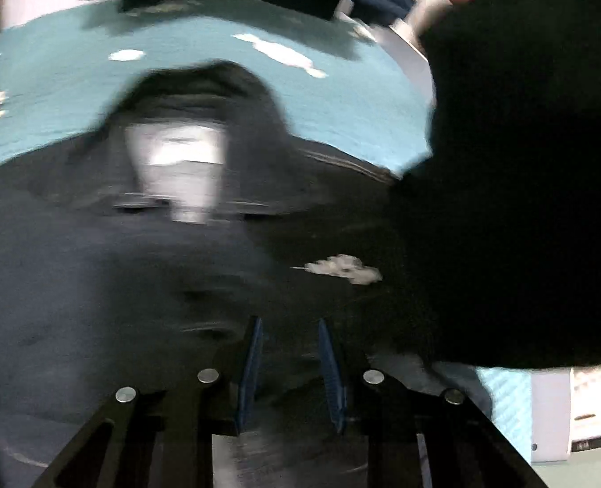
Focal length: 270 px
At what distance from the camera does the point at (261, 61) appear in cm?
~35.0cm.
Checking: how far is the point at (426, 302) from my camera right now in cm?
~24.3cm.
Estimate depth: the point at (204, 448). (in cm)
~4.9cm.
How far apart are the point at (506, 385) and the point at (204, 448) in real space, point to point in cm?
~40.5cm.
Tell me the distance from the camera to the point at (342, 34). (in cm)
~51.5cm.
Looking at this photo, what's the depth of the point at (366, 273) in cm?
~23.4cm.
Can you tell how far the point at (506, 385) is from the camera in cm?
~26.0cm.
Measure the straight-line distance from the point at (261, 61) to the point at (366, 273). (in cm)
~34.8cm.
